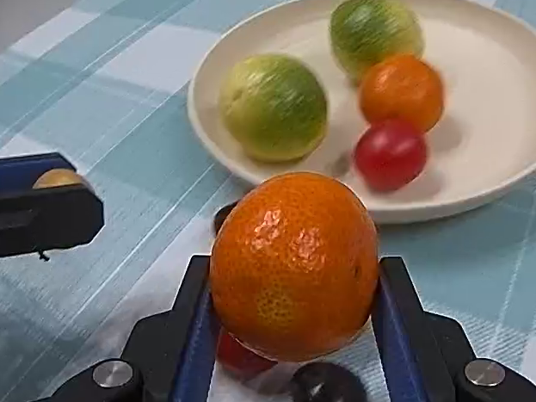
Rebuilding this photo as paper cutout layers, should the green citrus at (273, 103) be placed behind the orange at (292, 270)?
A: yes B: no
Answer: A
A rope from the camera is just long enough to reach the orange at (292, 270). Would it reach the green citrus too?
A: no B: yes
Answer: A
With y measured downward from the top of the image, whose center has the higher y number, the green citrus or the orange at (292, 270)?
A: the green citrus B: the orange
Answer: B
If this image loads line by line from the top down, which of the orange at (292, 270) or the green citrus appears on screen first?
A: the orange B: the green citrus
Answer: B
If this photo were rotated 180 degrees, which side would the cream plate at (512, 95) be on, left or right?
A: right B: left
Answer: B
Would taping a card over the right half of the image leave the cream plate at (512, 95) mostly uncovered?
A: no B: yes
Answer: A
